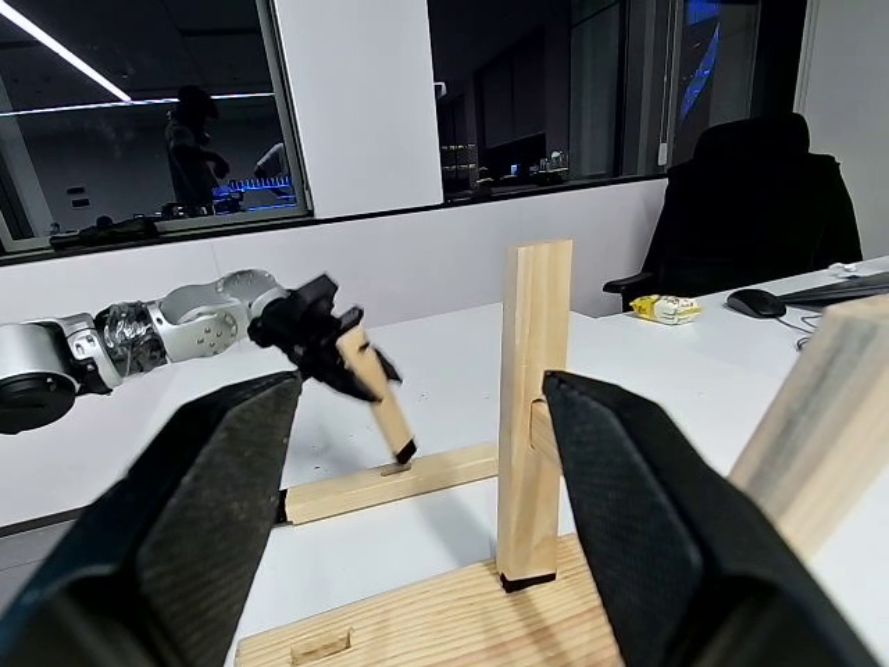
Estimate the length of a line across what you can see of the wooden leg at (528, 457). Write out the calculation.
True size ≈ 21.4 cm
Edges: (522, 586), (539, 245)
Size in the image = √((539 − 522)² + (586 − 245)²) = 341 px
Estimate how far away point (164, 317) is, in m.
0.37
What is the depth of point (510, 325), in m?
0.25
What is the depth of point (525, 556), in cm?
27.1
